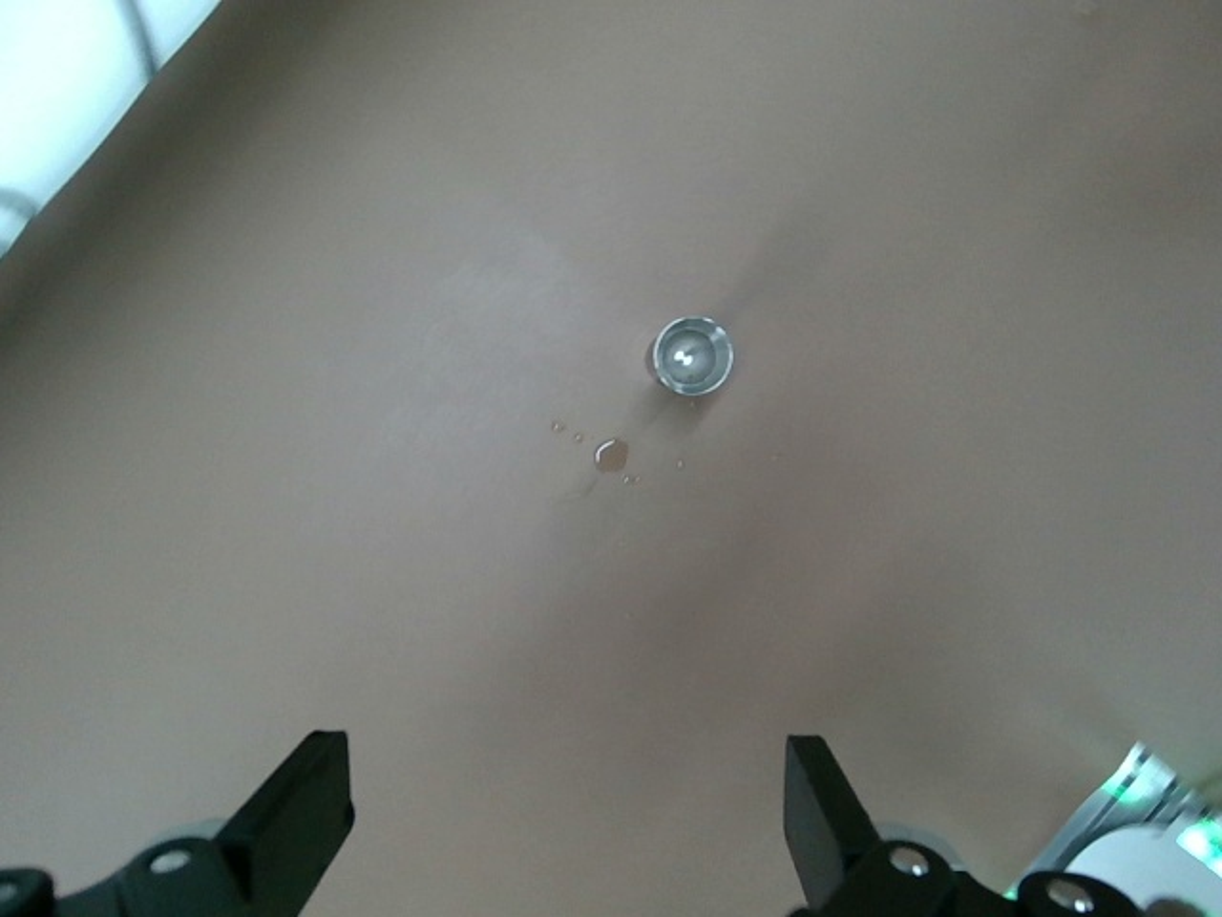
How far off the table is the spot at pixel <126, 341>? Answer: 0 mm
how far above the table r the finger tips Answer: 405 mm
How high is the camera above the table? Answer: 563 mm
